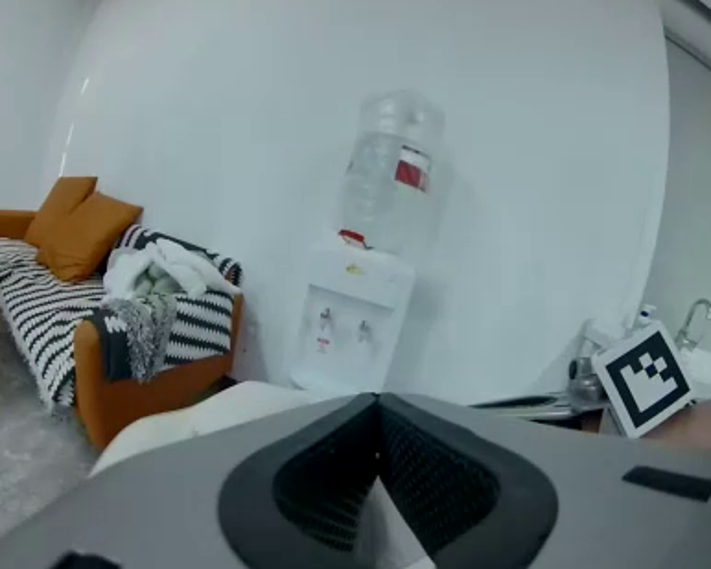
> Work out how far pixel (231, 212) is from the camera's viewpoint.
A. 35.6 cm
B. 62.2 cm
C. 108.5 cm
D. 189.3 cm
C. 108.5 cm
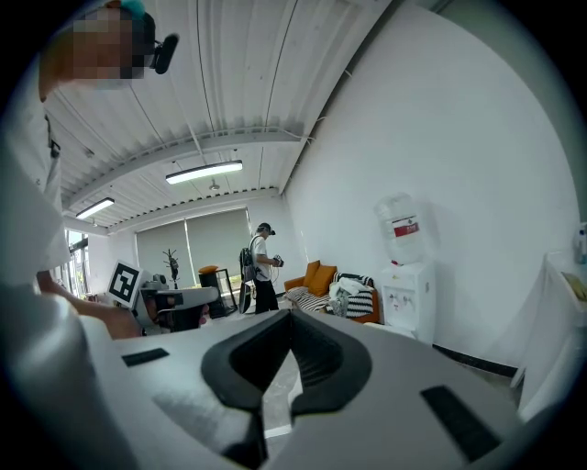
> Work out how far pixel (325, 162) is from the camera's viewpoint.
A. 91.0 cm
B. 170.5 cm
B. 170.5 cm
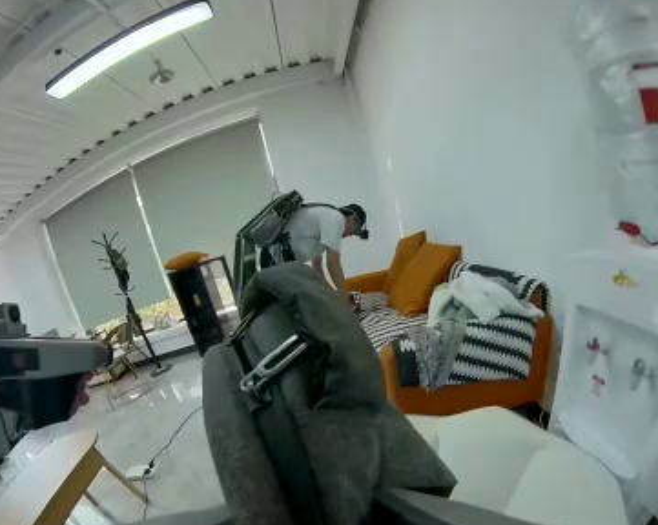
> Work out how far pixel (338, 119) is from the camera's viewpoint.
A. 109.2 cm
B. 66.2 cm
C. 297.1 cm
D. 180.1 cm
C. 297.1 cm
